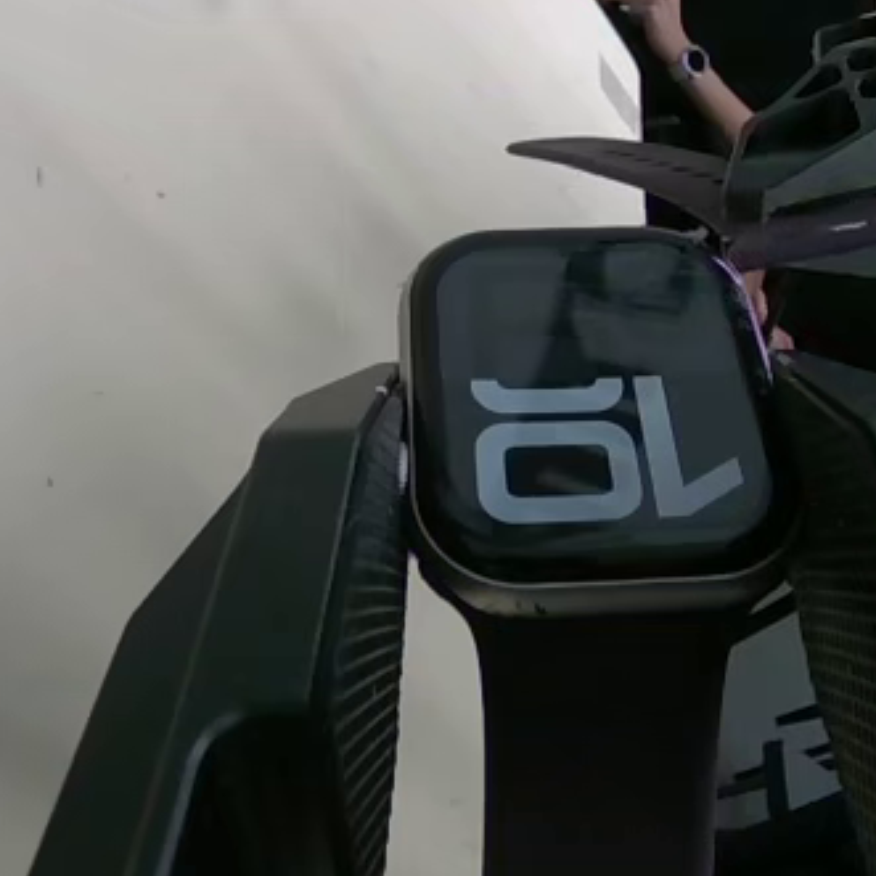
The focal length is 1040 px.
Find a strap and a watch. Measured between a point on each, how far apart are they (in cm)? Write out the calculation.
Strap: at (596, 768), depth ~ 8.7 cm
Watch: at (588, 422), depth ~ 9.3 cm
Difference across the image ~ 2.9 cm
Depth difference = 9.3 - 8.7 = 0.6 cm
Total distance = sqrt(difference across the image**2 + depth difference**2) = sqrt(2.9**2 + 0.6**2) = 3.0 cm
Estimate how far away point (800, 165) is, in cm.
12.2
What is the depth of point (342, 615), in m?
0.065
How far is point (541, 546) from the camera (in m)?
0.084
